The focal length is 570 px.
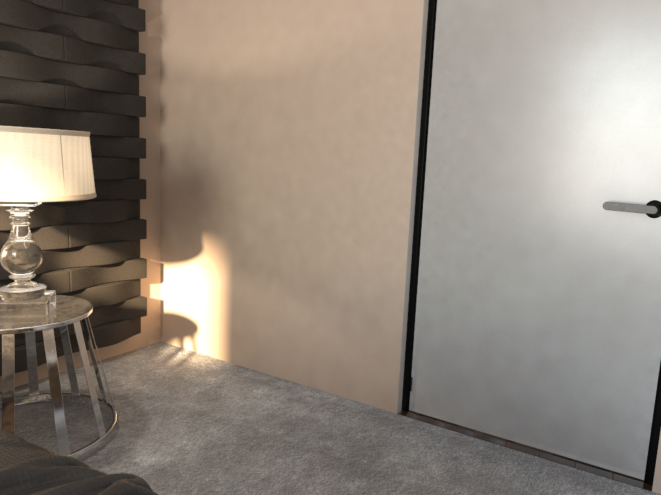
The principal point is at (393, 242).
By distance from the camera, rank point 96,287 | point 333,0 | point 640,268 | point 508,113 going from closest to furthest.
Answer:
point 640,268, point 508,113, point 333,0, point 96,287

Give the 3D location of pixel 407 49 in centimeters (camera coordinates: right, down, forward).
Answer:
(6, -75, 222)

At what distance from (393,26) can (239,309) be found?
4.98 ft

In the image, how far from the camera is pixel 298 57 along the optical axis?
2.48 m

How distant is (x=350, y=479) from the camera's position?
1.91 m

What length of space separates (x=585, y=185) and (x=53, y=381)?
1917 millimetres

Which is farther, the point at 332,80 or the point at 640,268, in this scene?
the point at 332,80

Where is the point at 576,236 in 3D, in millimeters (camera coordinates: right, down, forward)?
(660, -20, 2039)

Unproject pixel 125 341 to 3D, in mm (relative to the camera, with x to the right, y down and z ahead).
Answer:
(-1374, 515, 2916)

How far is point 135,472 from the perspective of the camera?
1879 mm

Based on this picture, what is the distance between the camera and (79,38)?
2.44 metres

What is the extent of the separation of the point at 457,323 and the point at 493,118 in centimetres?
82

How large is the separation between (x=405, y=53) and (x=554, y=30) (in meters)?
0.57

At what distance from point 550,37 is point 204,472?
1916mm

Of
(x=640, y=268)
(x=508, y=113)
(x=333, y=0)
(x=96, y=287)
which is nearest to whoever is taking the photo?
(x=640, y=268)

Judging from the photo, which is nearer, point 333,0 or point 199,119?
point 333,0

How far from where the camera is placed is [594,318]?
6.69 ft

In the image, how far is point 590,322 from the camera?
2046mm

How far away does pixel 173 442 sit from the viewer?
6.82 feet

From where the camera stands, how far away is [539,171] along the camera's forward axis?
208 cm

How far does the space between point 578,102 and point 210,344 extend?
6.93 ft

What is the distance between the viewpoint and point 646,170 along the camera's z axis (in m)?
1.91

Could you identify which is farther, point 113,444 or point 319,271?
point 319,271
